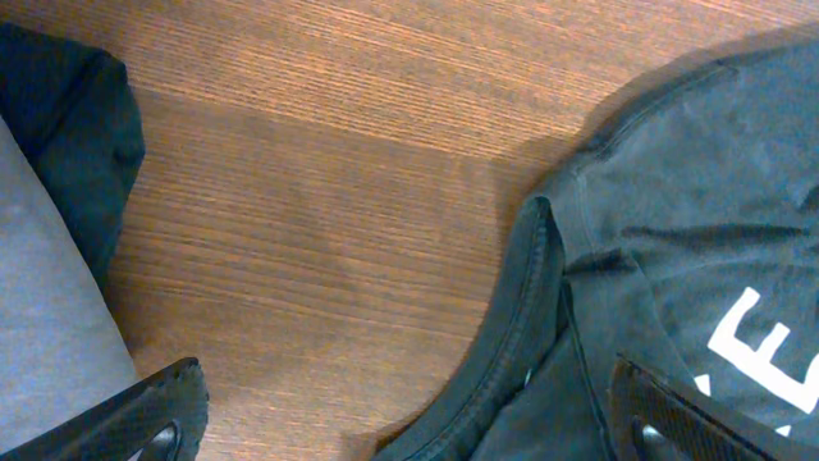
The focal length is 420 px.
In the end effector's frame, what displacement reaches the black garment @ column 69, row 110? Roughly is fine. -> You'd move 139 mm to the left, 42 mm up and 102 mm forward.
